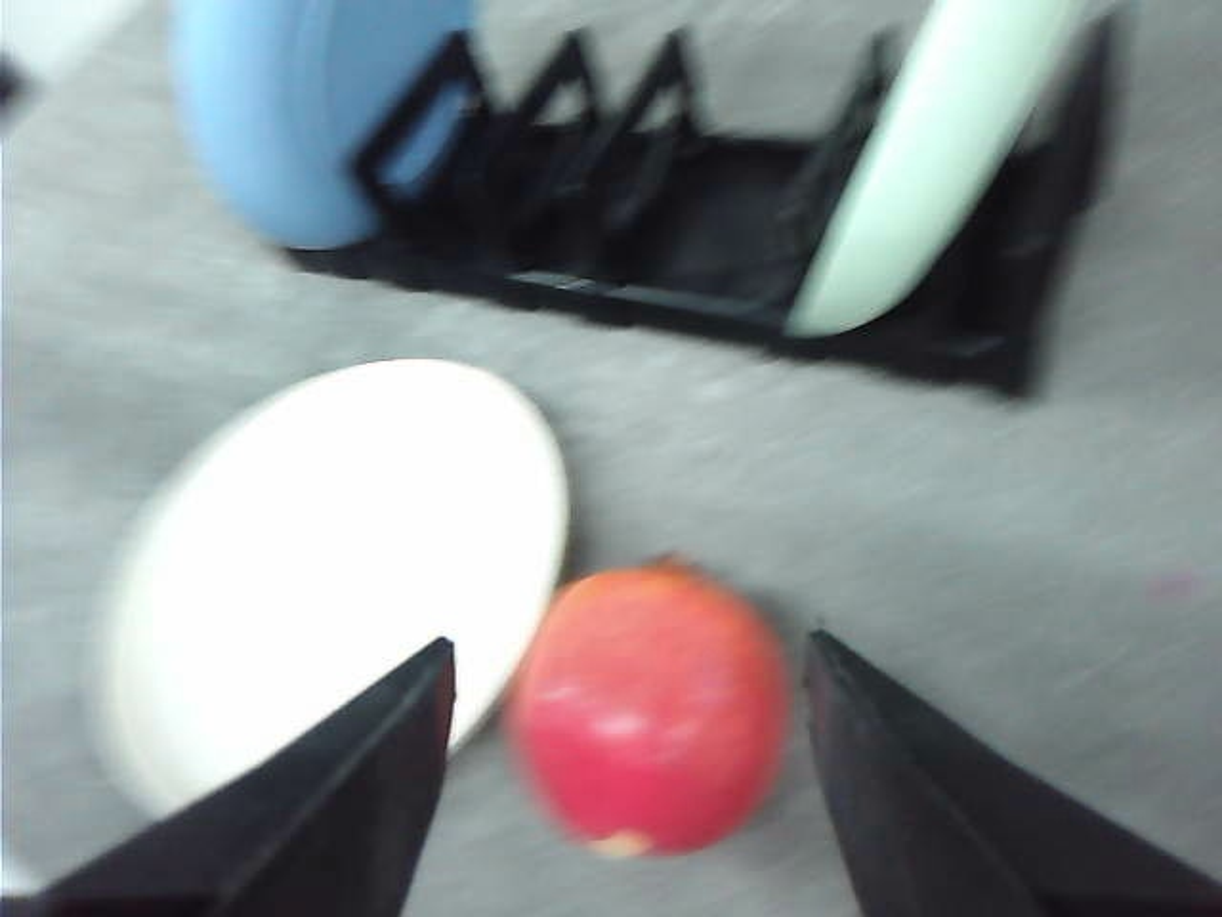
What is the distance between the camera and the pomegranate seen at (652, 688)?
Answer:
0.219 m
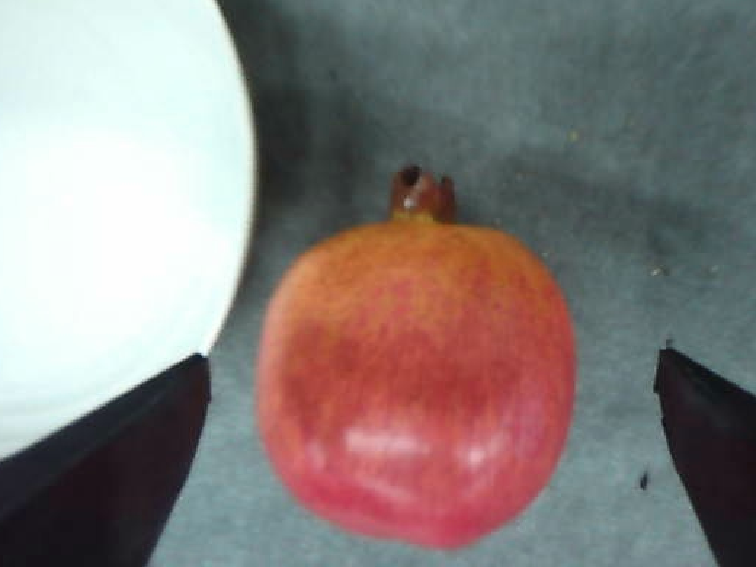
What is the distance between the camera and the white plate seen at (106, 137)?
Answer:
0.205 m
